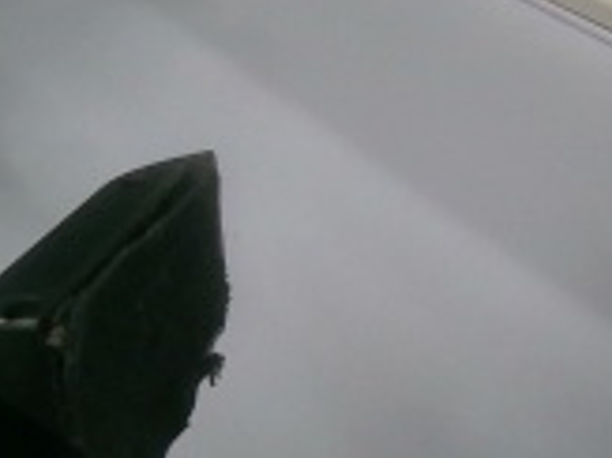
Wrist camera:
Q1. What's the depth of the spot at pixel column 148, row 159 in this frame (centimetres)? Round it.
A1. about 25 cm

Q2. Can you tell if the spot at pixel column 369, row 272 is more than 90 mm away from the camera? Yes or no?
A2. yes

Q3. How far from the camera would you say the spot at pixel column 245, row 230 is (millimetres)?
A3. about 230 mm

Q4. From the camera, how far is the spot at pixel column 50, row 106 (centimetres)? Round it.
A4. about 28 cm

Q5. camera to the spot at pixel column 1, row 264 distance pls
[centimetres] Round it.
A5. about 24 cm

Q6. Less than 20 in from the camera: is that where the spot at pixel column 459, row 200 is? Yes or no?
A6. yes

